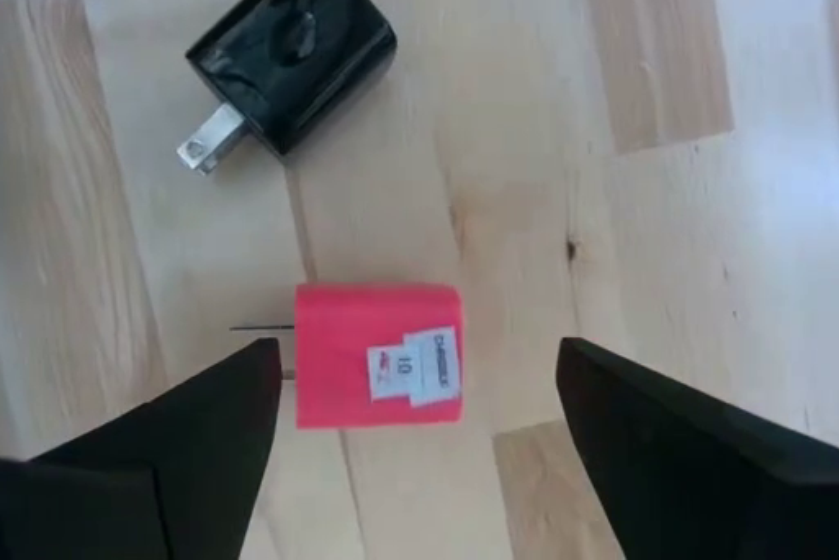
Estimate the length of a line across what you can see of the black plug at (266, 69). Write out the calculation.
True span ≈ 3.0 cm
Opposite edges: (219, 19), (316, 122)
Apparent span = √((316 - 219)² + (122 - 19)²) = 141 px
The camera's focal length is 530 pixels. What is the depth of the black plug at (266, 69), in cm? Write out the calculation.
Distance = focal length × true span / apparent span = 530 × 3.0 / 141 = 11.3 cm
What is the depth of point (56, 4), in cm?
14.1
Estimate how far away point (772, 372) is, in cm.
16.3
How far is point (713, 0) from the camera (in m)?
0.155
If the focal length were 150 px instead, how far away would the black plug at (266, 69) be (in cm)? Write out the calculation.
Distance = focal length × true span / apparent span = 150 × 3.0 / 141 = 3.2 cm
